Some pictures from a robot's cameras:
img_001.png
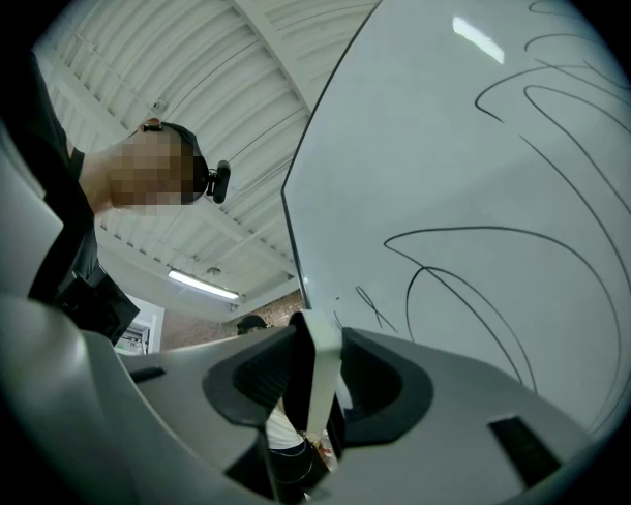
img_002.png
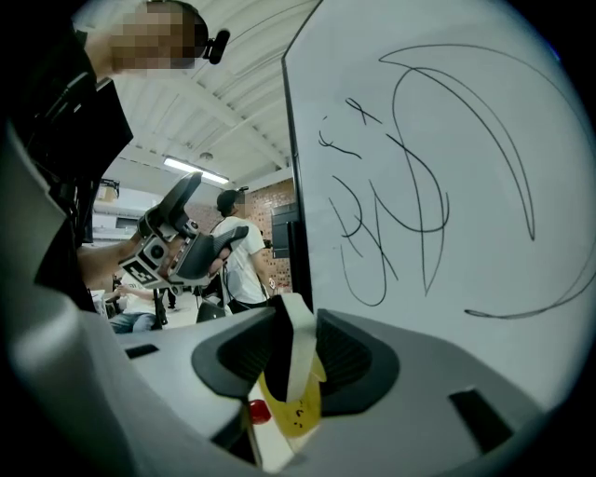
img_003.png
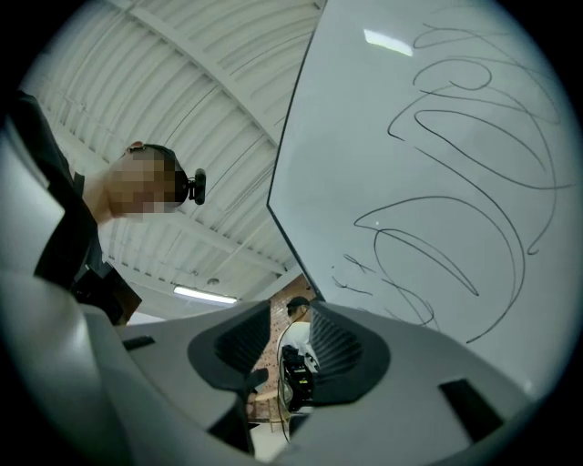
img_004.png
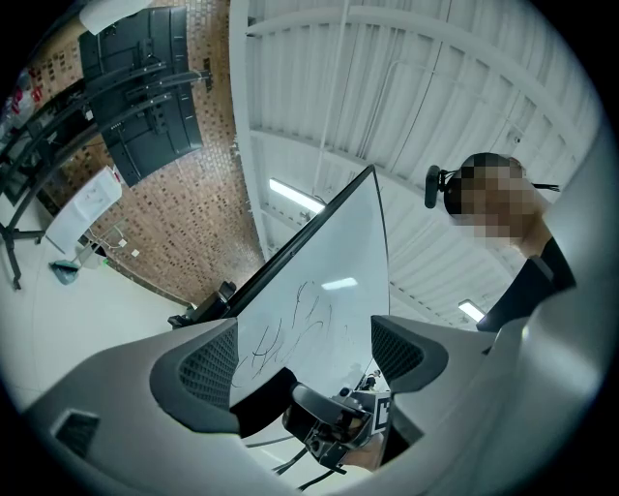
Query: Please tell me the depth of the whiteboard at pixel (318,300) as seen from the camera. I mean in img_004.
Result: 29.6 cm
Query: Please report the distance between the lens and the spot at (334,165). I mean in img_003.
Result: 25.0 cm
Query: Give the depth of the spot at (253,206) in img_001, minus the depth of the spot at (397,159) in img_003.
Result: 173.5 cm
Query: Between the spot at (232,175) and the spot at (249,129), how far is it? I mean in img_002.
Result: 161.5 cm
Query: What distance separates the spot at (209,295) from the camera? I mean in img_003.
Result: 213.7 cm
